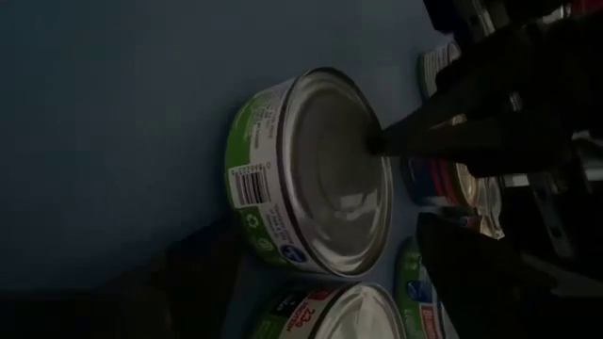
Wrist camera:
point (248, 126) depth (from camera) (centimeters) = 11.5
excess range of point (255, 151) relative to point (561, 272) (centimeters) = 4.5
direct distance point (248, 126)–the green-labelled silver can at (311, 174) (centimeters) = 3.0
the green-labelled silver can at (311, 174) camera distance (centimeters) = 11.3
farther of point (308, 152) and point (376, 282) = point (376, 282)
camera range to point (61, 102) (centimeters) = 8.6
point (310, 223) observed depth (centimeters) = 10.8
